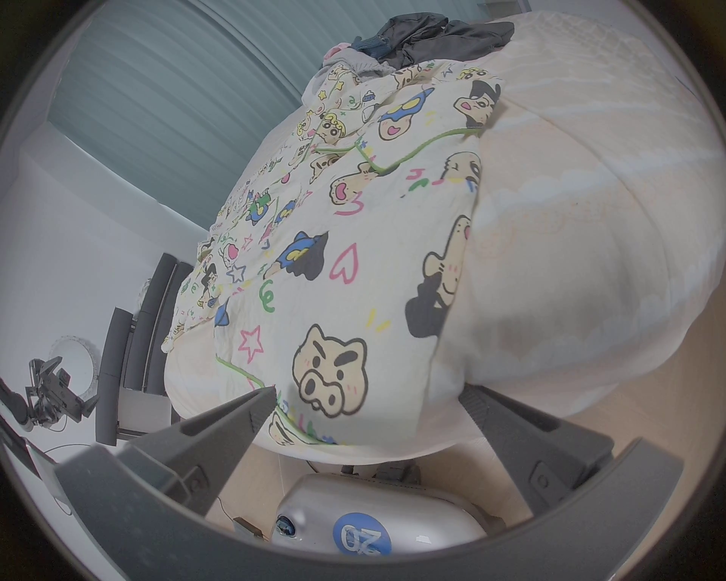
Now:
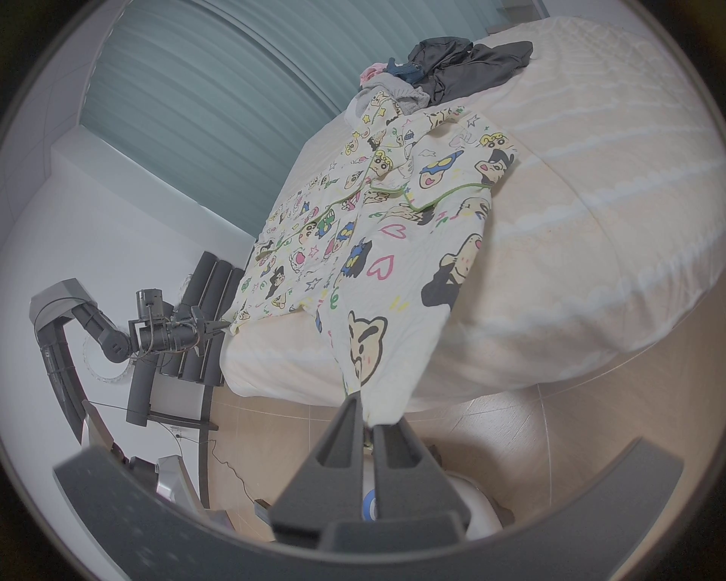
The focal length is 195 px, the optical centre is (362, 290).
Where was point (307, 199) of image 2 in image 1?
[252, 187]
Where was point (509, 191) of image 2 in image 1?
[501, 148]
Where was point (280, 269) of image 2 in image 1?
[211, 268]
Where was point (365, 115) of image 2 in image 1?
[321, 91]
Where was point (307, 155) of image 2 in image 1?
[266, 145]
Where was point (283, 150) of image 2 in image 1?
[246, 142]
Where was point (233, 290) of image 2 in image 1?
hidden
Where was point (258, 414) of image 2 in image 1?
hidden
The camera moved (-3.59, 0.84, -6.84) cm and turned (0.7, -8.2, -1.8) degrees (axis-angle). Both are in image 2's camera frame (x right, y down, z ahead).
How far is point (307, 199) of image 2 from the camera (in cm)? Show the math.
In image 1: (252, 187)
Lens distortion: too large to triangulate
Depth by eye ~ 43.3 cm
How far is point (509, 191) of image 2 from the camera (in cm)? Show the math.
In image 1: (501, 148)
Lens distortion: too large to triangulate
Depth by eye ~ 14.3 cm
